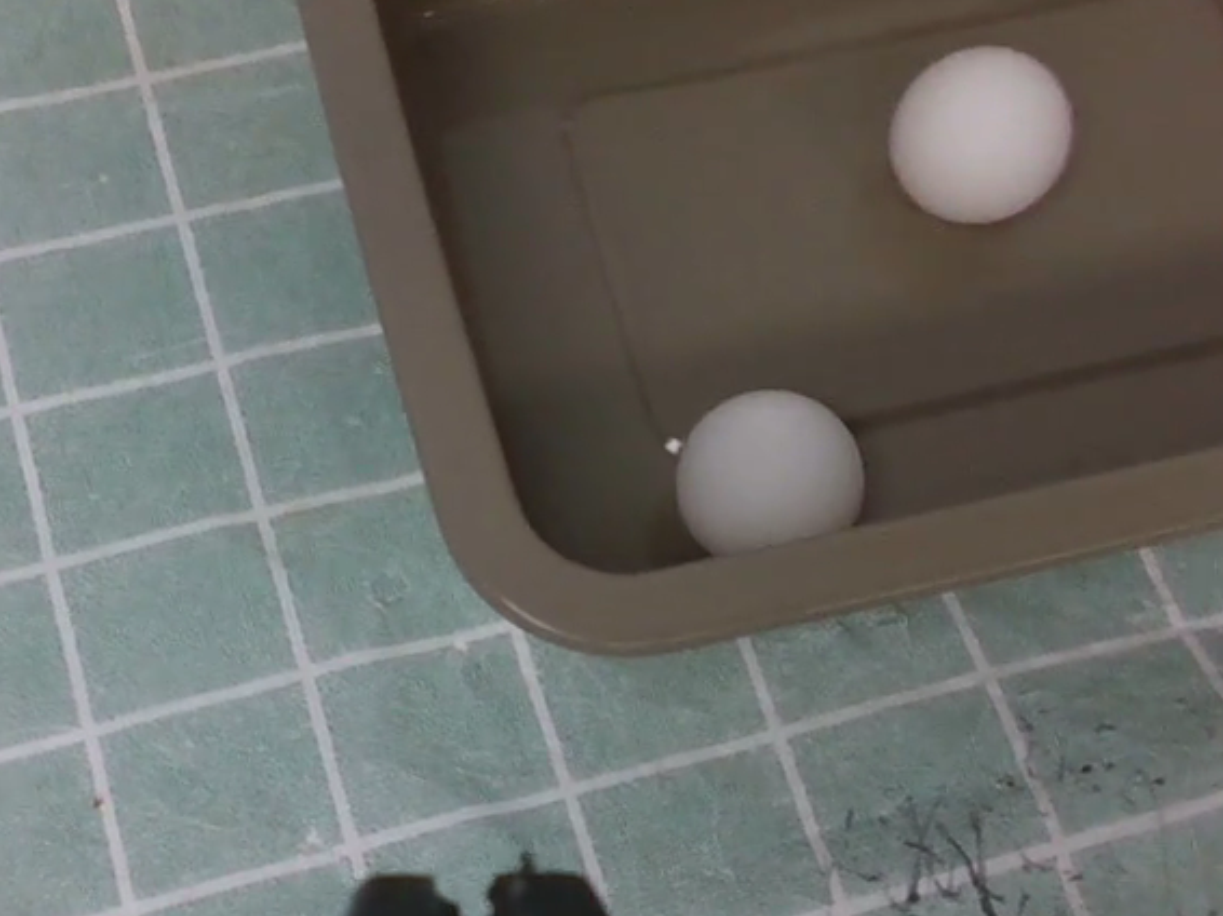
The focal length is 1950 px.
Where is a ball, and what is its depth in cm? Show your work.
Pixel: (765, 467)
Edges: (676, 489), (857, 446)
Size in the image = sqrt((857 - 676)^2 + (489 - 446)^2) = 186 px
Real size: about 3.9 cm
Distance from the camera = focal length * real size / size in the image = 1950 * 3.9 / 186 = 40.9 cm
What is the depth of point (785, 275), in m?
0.46
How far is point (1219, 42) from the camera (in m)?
0.49
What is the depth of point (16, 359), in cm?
44.4
